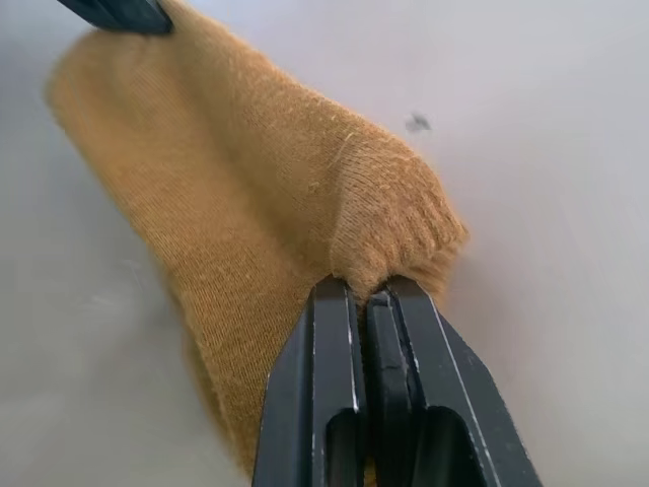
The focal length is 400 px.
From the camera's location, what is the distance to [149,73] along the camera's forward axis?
0.147 meters

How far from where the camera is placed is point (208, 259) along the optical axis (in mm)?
110

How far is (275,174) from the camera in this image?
0.115m

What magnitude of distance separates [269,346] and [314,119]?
0.063 meters

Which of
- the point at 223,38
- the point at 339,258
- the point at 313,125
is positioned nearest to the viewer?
the point at 339,258

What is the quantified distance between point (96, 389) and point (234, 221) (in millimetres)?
64

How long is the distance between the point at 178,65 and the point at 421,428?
0.144 meters

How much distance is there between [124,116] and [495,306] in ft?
0.448

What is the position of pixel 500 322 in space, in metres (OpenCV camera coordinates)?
(0.048, 0.021, 0.104)

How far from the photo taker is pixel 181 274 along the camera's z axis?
0.357 ft

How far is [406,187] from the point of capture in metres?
0.090

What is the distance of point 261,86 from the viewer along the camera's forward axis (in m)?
0.126

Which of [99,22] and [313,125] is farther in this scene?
[99,22]

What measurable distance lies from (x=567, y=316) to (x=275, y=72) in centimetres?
11.2

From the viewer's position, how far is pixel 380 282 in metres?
0.083

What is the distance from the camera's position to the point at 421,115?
14.3 cm

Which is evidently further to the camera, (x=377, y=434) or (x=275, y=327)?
(x=275, y=327)

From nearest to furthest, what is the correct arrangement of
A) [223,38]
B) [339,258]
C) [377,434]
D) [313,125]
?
[377,434]
[339,258]
[313,125]
[223,38]

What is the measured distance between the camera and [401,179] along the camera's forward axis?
0.091 m

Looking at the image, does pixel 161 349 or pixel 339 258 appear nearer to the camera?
pixel 339 258

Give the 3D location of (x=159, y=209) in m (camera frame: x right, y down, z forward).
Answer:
(-0.048, -0.010, 0.121)

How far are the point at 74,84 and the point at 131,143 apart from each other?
0.037 meters

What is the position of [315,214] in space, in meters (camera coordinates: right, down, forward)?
(-0.001, -0.007, 0.104)
